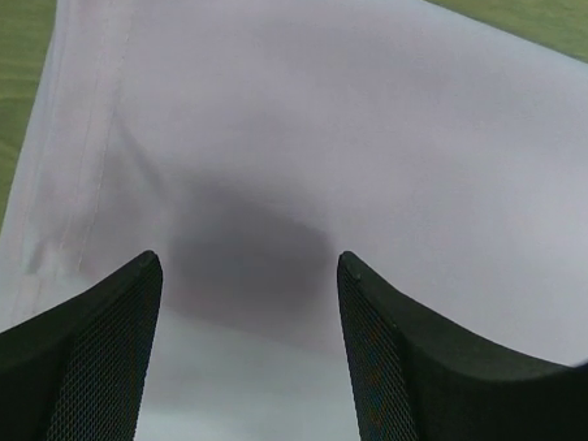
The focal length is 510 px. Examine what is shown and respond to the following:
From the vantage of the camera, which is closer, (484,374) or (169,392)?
(484,374)

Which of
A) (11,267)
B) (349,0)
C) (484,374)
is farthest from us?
(11,267)

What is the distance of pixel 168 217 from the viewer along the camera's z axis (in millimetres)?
158

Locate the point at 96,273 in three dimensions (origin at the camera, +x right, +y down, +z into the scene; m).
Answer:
(-0.064, 0.017, 0.163)

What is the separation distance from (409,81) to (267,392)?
0.111 metres

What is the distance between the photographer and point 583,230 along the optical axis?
0.532ft

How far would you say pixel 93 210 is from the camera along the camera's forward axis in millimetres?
157

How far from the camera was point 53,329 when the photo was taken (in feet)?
0.285

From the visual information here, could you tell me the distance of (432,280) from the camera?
165 millimetres

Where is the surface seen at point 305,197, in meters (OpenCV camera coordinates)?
(0.003, -0.007, 0.158)

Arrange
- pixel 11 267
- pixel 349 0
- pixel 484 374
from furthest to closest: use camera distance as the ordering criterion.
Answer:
pixel 11 267
pixel 349 0
pixel 484 374

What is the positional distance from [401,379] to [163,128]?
10.3 cm

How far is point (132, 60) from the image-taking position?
14.5 cm

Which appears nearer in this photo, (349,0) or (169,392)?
(349,0)

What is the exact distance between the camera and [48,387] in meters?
0.074

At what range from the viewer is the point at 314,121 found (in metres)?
0.151

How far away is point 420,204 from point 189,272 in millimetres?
76

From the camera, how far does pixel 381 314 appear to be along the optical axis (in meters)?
0.097

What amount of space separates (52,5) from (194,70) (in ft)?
0.149

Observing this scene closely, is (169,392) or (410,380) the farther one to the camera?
(169,392)

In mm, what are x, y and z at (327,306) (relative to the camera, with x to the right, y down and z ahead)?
(11, 28, 167)

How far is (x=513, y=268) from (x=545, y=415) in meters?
0.128

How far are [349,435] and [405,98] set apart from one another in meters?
0.115
